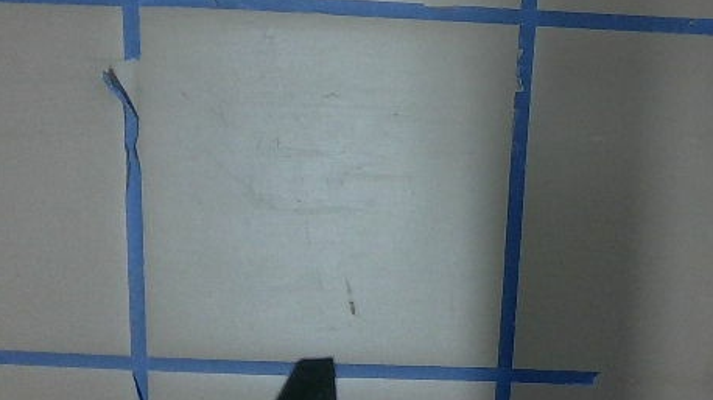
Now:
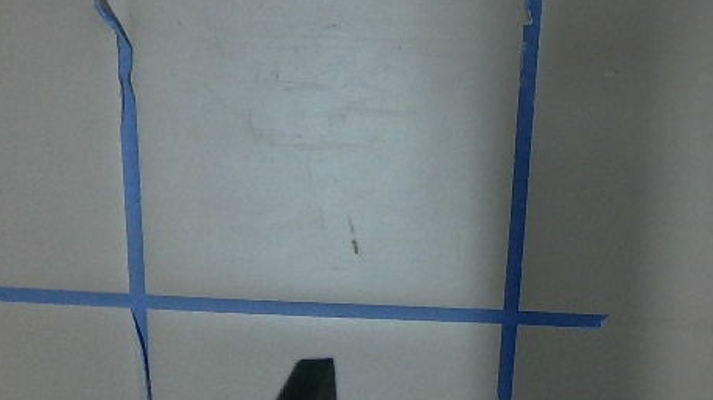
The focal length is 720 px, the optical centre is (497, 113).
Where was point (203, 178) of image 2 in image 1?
[204, 242]
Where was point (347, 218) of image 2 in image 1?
[345, 280]
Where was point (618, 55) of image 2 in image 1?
[606, 120]
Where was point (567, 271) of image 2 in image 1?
[560, 329]
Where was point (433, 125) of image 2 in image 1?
[428, 188]
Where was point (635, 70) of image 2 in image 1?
[623, 134]
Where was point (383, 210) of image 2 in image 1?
[380, 272]
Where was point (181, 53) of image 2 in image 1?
[185, 122]
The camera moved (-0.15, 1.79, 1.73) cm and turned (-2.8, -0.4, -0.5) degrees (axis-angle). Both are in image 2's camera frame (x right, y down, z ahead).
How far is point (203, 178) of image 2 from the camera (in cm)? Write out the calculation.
Match in image 1: (204, 242)
Lens distortion: small
Without the rotation = (204, 242) rotated by (2.8, 0.4, 0.5) degrees = (211, 203)
Shift in y = 203 - 178 = 25 px
Pixels from centre = 203 - 113 = 90 px
Depth = (focal length × move down - pixels from centre × move ahead) / shift = (720 × 1.79 - 90 × 1.73) / 25 = (1288.8 - 155.7) / 25 = 1133.1 / 25 = 45.3 cm
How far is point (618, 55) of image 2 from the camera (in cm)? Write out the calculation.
Match in image 1: (606, 120)
Lens distortion: small
Without the rotation = (606, 120) rotated by (2.8, 0.4, 0.5) degrees = (611, 86)
Shift in y = 86 - 55 = 31 px
Pixels from centre = 86 - 113 = -27 px
Depth = (focal length × move down - pixels from centre × move ahead) / shift = (720 × 1.79 - (-27) × 1.73) / 31 = (1288.8 - (-46.71)) / 31 = 1335.51 / 31 = 43.1 cm
